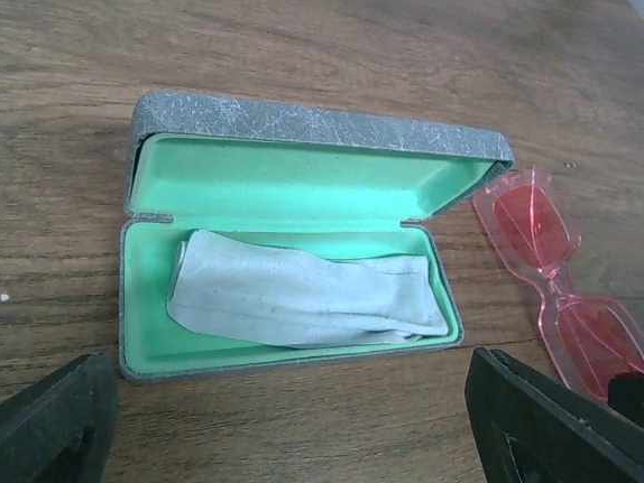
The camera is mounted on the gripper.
Q1. Determine whether the pale blue cloth is wider than 2.5 cm.
A1. yes

Q2. Between the grey case located at (x=313, y=130) and the sunglasses located at (x=554, y=270), how far is it, in cm?
A2. 23 cm

Q3. please estimate depth for the grey case
In cm, please.
A3. 15 cm

Q4. Which one is farther, camera-wise: the sunglasses or the pale blue cloth?
A4. the sunglasses

